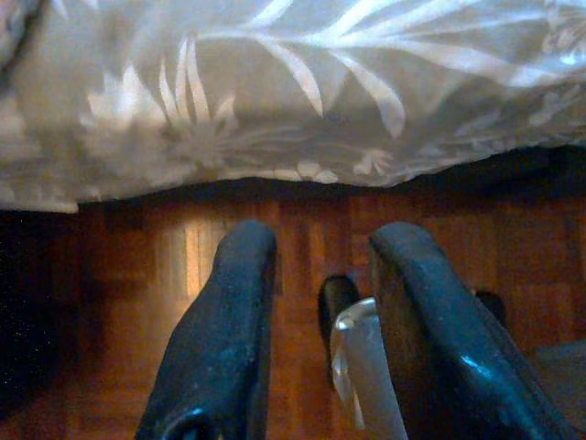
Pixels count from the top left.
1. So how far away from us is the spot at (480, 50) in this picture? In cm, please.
Around 22.6 cm
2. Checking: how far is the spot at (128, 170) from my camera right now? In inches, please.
Around 13.2 in
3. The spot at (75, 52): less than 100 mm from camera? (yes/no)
No
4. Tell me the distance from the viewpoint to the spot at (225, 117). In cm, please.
Around 25.5 cm
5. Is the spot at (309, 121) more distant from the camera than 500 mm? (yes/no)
No
